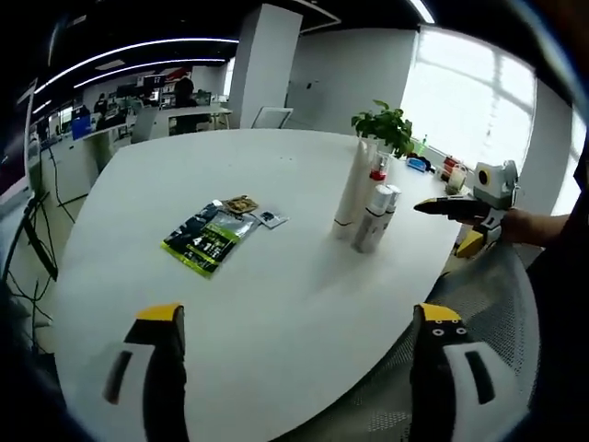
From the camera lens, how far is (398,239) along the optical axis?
39.6 centimetres

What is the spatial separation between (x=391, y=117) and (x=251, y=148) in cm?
75.6

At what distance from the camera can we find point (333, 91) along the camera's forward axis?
2.67 metres

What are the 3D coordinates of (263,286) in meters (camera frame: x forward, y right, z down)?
(0.253, -0.048, 0.091)

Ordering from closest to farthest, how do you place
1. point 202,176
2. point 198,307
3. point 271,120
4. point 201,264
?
point 198,307 < point 201,264 < point 202,176 < point 271,120

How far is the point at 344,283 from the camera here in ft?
0.92

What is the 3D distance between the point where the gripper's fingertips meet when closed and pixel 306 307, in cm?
13.1

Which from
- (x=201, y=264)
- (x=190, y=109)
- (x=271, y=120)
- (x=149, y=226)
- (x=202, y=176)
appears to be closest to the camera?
(x=201, y=264)

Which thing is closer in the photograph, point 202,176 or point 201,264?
point 201,264

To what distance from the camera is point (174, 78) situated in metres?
3.59

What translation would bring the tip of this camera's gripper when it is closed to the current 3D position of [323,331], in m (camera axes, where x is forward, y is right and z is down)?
(0.087, 0.033, 0.087)

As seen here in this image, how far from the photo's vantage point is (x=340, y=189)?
552 millimetres

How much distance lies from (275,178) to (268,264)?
310 mm

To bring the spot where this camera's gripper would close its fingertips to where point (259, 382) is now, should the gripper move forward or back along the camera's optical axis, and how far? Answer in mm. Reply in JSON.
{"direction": "forward", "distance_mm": 23}

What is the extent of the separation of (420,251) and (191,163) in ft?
2.27

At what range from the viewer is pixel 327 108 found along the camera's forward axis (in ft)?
9.41

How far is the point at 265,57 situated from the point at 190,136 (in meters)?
2.32

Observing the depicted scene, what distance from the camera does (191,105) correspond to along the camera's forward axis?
2643 mm

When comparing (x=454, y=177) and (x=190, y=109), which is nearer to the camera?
(x=454, y=177)

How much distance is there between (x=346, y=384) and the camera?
0.507 feet

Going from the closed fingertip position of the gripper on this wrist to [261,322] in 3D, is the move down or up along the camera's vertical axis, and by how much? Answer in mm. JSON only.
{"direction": "down", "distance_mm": 73}

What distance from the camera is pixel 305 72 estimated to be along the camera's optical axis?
9.577ft

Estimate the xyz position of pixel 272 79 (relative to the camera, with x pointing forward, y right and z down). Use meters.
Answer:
(2.397, -0.395, -2.151)

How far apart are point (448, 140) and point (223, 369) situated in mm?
2702

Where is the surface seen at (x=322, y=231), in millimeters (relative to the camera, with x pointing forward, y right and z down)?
(376, 46, 22)

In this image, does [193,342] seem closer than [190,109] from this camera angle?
Yes

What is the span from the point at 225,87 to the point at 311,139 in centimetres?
568.1
